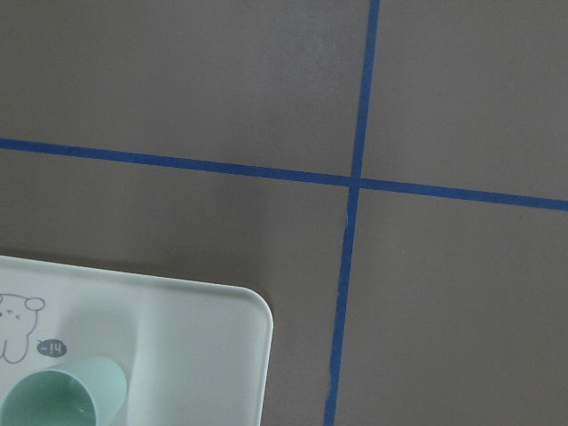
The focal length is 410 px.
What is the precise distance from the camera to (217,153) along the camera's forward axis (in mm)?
404

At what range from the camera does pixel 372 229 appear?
0.395 meters

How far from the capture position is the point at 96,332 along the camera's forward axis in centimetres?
38.6

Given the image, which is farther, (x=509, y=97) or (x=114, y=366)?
(x=509, y=97)

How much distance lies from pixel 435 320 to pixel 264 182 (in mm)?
209

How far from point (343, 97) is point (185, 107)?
0.519 ft

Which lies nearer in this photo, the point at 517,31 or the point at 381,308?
the point at 381,308

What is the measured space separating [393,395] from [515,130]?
282 mm

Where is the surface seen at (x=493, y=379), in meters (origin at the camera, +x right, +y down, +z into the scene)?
(0.196, 0.157, 0.381)

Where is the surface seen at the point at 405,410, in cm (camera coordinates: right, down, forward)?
(11.2, 18.4, 37.9)

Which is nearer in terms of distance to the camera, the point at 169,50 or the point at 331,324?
the point at 331,324

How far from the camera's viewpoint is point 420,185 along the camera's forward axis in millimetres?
399

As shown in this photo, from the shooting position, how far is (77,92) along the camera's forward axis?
1.352 ft

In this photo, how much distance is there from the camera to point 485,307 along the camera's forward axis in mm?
387

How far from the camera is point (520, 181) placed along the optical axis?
0.398 meters

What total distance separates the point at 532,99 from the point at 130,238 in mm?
418

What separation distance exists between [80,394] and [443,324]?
0.345 m

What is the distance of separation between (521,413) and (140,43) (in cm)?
51.4

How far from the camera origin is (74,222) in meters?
0.399

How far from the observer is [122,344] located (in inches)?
15.15

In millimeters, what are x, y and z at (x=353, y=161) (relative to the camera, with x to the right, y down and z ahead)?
(68, -50, 402)
